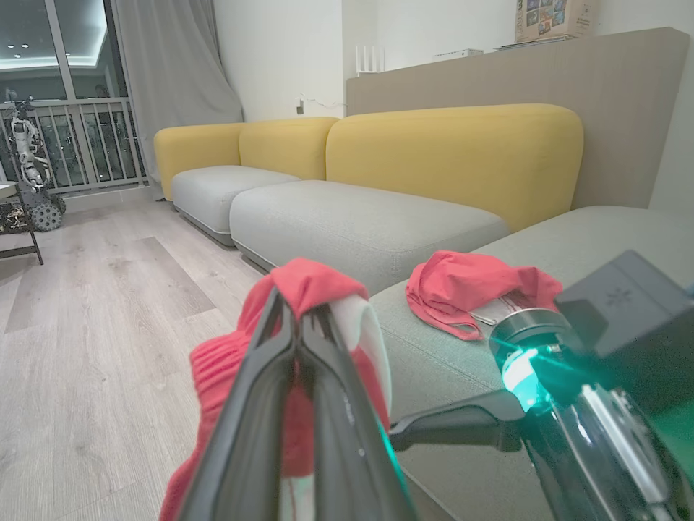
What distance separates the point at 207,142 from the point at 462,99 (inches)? Approximately 82.0 inches
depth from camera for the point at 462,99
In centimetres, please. Approximately 163.2 centimetres
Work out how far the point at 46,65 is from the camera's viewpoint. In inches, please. Approximately 115.9 inches
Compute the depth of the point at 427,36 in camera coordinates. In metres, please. Approximately 2.145 metres
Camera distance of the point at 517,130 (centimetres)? Approximately 119.1 centimetres
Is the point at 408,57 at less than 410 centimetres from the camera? Yes
